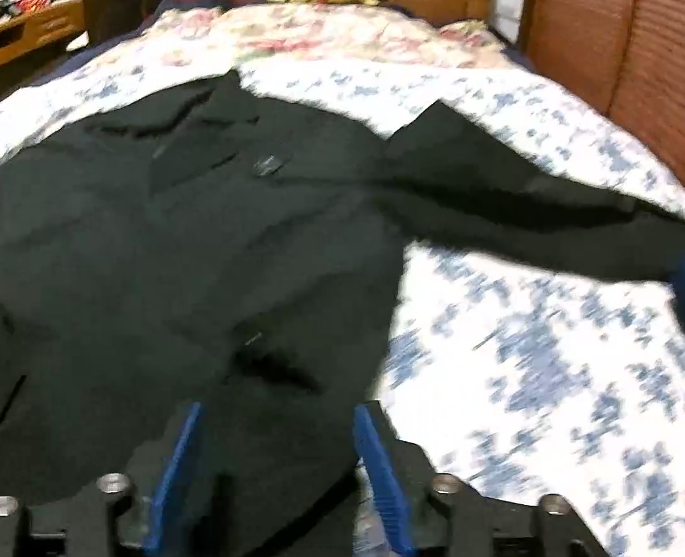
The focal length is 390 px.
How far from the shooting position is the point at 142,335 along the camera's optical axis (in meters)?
0.18

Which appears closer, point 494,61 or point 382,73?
point 382,73

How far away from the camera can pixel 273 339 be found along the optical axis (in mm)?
182

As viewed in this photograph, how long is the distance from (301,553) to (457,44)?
1.33 meters

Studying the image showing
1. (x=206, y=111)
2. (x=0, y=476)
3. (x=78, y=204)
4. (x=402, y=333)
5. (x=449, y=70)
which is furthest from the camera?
(x=449, y=70)

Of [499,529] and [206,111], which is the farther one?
[206,111]

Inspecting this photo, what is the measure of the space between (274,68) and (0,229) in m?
0.51

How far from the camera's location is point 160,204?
0.875ft

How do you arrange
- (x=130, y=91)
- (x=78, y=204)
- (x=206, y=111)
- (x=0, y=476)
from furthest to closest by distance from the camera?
(x=130, y=91) → (x=206, y=111) → (x=78, y=204) → (x=0, y=476)

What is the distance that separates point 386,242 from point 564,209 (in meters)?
0.18

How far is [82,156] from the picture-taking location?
12.83 inches

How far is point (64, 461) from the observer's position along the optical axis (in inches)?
4.84

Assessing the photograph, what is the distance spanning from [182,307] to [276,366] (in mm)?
65

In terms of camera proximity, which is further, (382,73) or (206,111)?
(382,73)

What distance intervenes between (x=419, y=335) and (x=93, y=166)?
33.1cm

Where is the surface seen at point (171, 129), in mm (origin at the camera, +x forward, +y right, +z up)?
(381, -184, 172)

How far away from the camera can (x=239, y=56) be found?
71.2 centimetres

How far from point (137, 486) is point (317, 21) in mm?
1443

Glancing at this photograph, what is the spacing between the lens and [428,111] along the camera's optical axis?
1.079 ft

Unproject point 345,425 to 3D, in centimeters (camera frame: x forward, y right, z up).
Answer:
(15.9, 0.2, -6.3)

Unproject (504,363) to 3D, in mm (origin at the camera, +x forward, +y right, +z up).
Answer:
(202, 93, -45)

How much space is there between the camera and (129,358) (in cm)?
16.6

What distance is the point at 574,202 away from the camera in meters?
0.31
